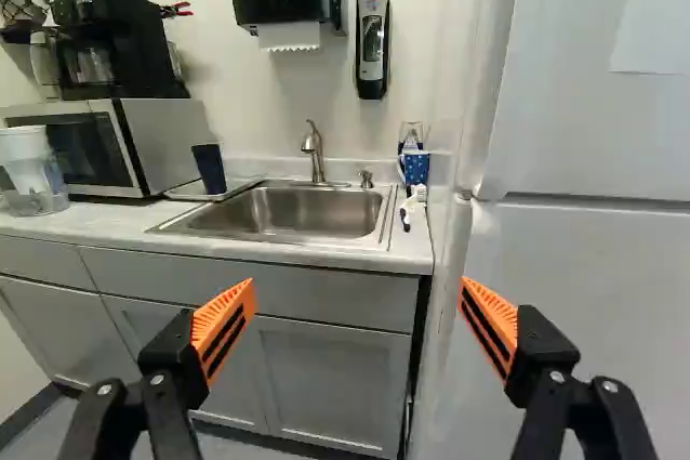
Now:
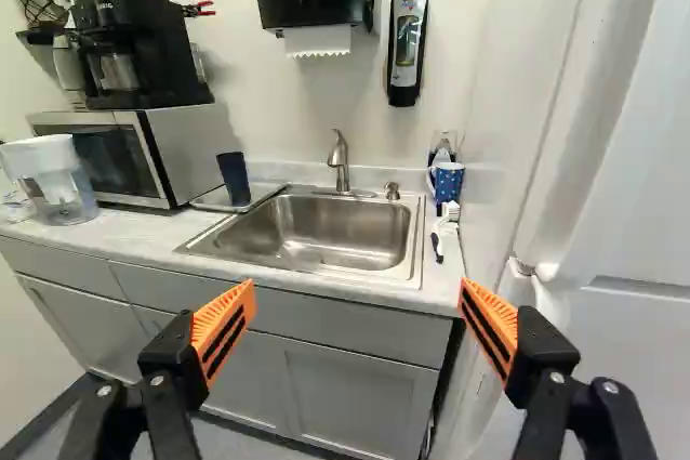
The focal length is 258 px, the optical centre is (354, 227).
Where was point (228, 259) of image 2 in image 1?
[202, 236]
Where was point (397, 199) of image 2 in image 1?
[370, 188]
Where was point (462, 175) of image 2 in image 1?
[428, 160]
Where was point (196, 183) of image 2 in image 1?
[170, 175]
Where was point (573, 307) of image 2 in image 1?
[510, 226]
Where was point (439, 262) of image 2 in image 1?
[407, 231]
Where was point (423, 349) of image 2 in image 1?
[395, 312]
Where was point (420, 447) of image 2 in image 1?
[400, 429]
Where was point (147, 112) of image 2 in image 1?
[122, 100]
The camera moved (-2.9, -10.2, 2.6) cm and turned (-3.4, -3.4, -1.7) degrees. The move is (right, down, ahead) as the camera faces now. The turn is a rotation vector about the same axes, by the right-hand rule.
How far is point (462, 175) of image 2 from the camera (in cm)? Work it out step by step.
Same point in image 1: (428, 160)
Lens distortion: small
With the camera's turn undone = (428, 160) rotated by (3.4, 3.4, 1.7) degrees = (449, 144)
Shift in y = 144 - 175 = -31 px
Pixels from centre = 144 - 227 = -83 px
Depth = (focal length × move down - pixels from centre × move ahead) / shift = (258 × (-10.2) - (-83) × 2.6) / (-31) = (-2631.6 - (-215.8)) / (-31) = -2415.8 / (-31) = 77.9 cm
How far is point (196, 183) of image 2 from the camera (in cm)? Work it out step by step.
Same point in image 1: (170, 175)
Lens distortion: small
With the camera's turn undone = (170, 175) rotated by (3.4, 3.4, 1.7) degrees = (192, 156)
Shift in y = 156 - 183 = -27 px
Pixels from centre = 156 - 227 = -71 px
Depth = (focal length × move down - pixels from centre × move ahead) / shift = (258 × (-10.2) - (-71) × 2.6) / (-27) = (-2631.6 - (-184.6)) / (-27) = -2447 / (-27) = 90.6 cm
